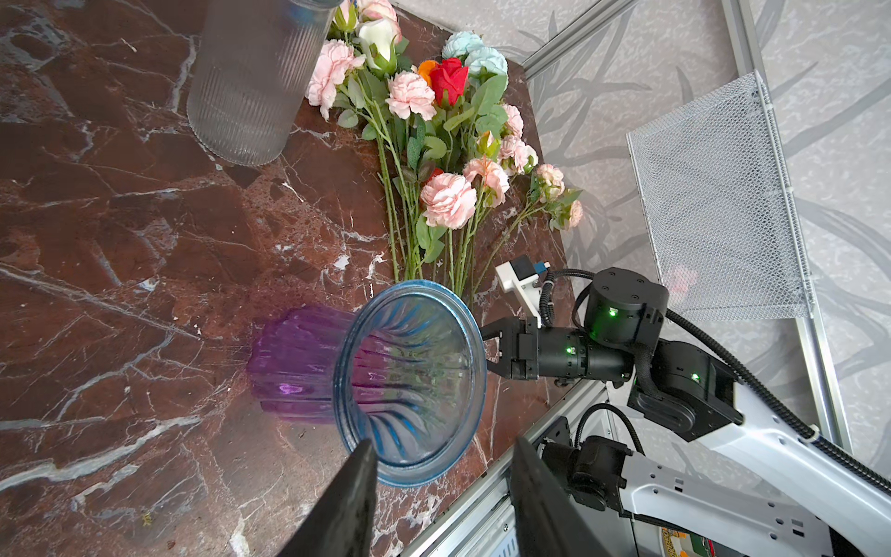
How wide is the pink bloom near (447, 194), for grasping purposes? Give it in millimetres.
73 millimetres
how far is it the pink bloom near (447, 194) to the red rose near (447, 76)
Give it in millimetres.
176 millimetres
